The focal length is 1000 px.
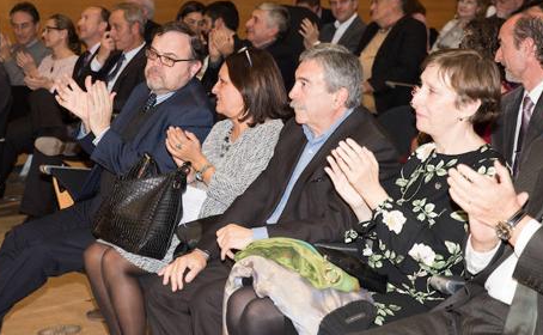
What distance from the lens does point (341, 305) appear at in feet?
9.65

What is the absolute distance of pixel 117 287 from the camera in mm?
3796

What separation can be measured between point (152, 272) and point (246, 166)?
21.6 inches

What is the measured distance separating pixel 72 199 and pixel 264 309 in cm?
183

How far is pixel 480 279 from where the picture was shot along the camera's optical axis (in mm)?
2695

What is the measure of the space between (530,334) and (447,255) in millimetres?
417

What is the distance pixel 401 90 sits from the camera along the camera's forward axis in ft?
22.6

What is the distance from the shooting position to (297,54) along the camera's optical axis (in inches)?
288

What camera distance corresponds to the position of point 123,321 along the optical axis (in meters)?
3.79

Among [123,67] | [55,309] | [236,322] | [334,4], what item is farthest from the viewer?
[334,4]

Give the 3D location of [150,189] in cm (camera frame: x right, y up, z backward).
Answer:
(-44, -8, -362)

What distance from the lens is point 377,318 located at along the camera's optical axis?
293 cm

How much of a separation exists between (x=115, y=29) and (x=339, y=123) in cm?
315

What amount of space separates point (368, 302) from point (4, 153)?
158 inches

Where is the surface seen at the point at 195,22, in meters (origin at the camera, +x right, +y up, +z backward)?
(-0.61, 1.17, -8.01)

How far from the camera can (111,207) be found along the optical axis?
371 centimetres

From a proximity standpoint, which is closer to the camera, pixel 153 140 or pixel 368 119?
pixel 368 119

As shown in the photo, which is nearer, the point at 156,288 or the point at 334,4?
the point at 156,288

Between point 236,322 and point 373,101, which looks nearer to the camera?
point 236,322

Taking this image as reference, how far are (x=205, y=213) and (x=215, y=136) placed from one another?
35 cm

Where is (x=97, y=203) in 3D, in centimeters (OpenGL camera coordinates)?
(-75, -16, -432)

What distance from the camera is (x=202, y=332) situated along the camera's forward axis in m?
3.41

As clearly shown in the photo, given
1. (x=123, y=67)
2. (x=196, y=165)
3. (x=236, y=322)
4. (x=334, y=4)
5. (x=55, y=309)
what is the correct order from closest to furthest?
(x=236, y=322) < (x=196, y=165) < (x=55, y=309) < (x=123, y=67) < (x=334, y=4)
